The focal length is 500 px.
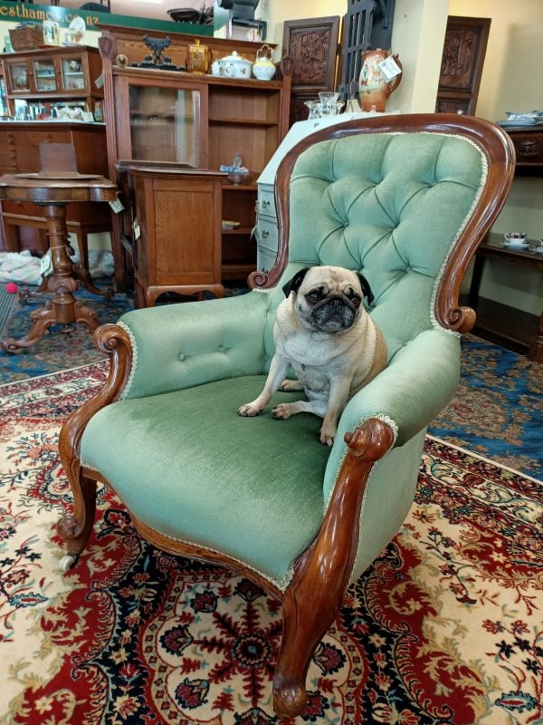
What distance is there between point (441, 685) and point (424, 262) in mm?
1027

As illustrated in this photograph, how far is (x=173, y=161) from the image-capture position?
442 cm

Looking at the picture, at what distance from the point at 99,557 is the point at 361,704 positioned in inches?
32.5

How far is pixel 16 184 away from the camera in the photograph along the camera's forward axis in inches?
105

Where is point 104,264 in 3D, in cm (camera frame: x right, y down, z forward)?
(-176, -103, 528)

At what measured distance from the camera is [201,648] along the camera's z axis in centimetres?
122

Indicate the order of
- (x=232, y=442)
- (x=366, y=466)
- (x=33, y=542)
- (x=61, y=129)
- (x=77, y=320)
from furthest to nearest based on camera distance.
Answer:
(x=61, y=129), (x=77, y=320), (x=33, y=542), (x=232, y=442), (x=366, y=466)

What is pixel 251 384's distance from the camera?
58.5 inches

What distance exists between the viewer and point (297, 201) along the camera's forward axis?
160cm

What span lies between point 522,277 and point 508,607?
3245mm

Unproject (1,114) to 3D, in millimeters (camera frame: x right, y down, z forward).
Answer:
(-3560, -3261, 6609)

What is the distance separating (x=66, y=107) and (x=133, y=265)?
9.80 feet

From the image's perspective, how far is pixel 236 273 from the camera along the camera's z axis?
15.4 feet

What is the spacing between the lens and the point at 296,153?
1667mm

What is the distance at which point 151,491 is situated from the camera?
1.09m

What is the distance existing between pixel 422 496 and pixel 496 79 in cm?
426

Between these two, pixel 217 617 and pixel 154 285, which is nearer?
pixel 217 617

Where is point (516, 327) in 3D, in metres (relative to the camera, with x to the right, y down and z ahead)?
(1.76, -0.25, 3.61)

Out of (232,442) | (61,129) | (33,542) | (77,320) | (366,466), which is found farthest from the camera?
(61,129)

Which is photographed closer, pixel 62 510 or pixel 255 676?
pixel 255 676

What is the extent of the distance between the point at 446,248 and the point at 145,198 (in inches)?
89.4

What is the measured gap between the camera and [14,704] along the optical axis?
1063 mm

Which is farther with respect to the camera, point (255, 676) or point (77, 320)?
point (77, 320)
